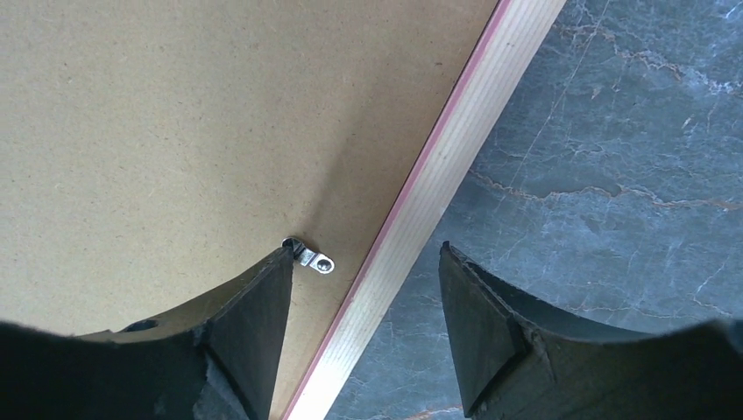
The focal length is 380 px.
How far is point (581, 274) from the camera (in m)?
0.170
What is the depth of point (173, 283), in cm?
16.1
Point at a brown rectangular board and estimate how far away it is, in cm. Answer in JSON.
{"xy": [522, 19], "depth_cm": 12.1}
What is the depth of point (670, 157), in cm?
15.0
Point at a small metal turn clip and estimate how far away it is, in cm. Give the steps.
Position in the image: (310, 258)
Opposite edges: (283, 241), (331, 271)
Size in the image = sqrt((331 - 283)^2 + (271 - 241)^2) = 57 px
Physical size ≈ 2.4 cm
Distance = focal length * physical size / size in the image = 380 * 2.4 / 57 = 16.0 cm
